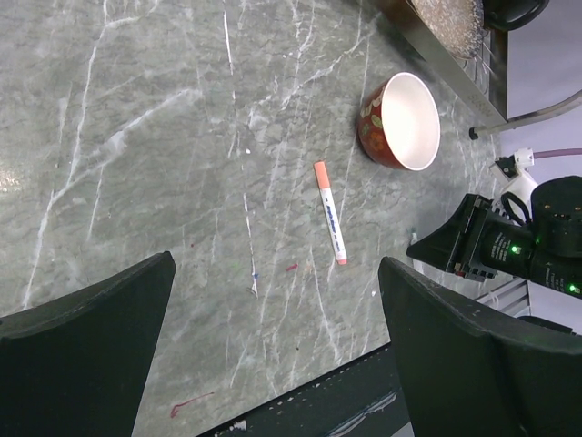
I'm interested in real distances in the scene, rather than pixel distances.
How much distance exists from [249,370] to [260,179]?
19.0 centimetres

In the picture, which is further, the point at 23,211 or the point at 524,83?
the point at 524,83

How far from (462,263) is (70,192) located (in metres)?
0.407

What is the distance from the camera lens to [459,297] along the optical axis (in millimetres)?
97

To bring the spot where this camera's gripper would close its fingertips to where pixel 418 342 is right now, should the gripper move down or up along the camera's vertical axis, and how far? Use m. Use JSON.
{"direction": "down", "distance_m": 0.018}

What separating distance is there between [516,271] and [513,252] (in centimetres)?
2.2

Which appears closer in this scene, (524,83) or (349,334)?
(349,334)

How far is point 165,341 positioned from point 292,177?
0.673ft

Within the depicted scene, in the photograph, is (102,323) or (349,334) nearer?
(102,323)

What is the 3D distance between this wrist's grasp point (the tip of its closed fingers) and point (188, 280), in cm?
19.1

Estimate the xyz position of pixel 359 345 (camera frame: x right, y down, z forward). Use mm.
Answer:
(87, 155, 443)

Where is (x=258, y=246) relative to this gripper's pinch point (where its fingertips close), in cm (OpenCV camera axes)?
(-2.5, 0.8, 21.2)

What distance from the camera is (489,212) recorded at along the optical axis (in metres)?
0.407

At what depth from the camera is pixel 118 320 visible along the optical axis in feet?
0.335

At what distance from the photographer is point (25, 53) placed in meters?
0.252

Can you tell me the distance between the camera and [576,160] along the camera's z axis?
2.146 feet

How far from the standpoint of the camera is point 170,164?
1.019 ft

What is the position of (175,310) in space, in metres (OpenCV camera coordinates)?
(-0.099, 0.078, 0.309)

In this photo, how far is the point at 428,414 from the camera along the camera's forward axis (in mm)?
95

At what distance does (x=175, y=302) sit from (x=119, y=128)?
0.152 metres

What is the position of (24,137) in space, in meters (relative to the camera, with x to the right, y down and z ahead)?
(-0.188, -0.059, 0.249)

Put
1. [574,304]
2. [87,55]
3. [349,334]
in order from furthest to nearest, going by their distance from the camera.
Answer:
[574,304] → [349,334] → [87,55]

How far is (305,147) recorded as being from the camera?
0.402 m

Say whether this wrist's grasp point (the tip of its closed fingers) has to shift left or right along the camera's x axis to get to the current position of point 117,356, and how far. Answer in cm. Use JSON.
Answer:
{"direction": "left", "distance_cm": 4.4}

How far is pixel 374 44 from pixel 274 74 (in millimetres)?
185

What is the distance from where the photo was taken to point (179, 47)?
0.319 metres

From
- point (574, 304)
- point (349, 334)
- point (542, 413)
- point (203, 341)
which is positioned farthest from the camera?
point (574, 304)
